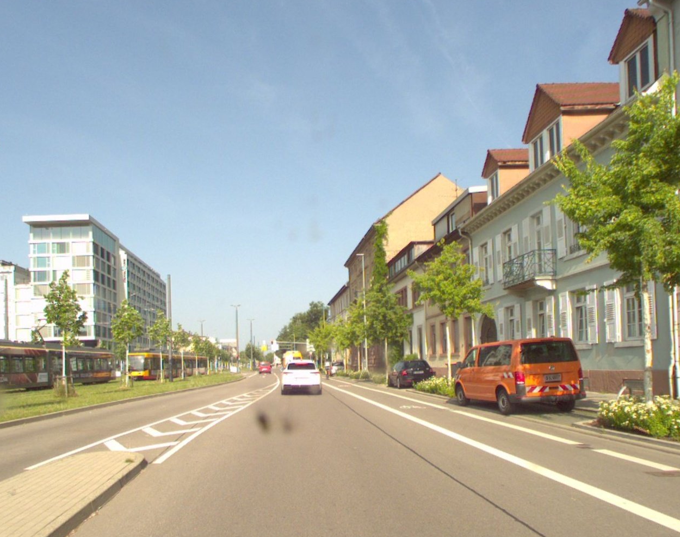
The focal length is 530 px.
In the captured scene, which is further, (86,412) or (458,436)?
(86,412)

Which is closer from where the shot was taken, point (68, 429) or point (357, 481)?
point (357, 481)

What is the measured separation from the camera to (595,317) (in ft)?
62.6

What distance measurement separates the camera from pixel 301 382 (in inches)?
871

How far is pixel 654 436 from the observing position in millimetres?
9578

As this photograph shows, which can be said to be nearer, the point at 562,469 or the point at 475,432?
the point at 562,469

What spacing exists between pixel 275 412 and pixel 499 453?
8.95 meters

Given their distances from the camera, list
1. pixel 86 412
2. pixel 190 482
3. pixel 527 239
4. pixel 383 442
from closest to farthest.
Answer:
pixel 190 482 → pixel 383 442 → pixel 86 412 → pixel 527 239

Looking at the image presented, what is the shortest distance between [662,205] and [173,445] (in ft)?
32.2

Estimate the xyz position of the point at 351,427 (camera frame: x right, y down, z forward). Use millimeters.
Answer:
(232, 3748, 12302)

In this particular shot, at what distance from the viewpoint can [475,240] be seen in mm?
30228

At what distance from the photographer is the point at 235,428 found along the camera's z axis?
12.1 metres

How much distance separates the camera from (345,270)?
2939 inches

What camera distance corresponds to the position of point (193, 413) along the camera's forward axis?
16147 millimetres

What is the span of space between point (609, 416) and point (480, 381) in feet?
17.3

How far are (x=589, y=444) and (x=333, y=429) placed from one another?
5192 millimetres

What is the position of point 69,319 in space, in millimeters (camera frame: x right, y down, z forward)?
(-11912, 2163, 21808)

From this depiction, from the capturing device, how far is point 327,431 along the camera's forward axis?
11.6 meters

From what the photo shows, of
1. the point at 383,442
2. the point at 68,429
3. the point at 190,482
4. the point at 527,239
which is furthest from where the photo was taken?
the point at 527,239

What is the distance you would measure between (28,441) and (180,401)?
1197 centimetres

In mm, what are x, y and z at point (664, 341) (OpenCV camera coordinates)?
(9017, 2133, 15998)

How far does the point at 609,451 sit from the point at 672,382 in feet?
25.5

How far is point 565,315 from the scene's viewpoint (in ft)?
68.7
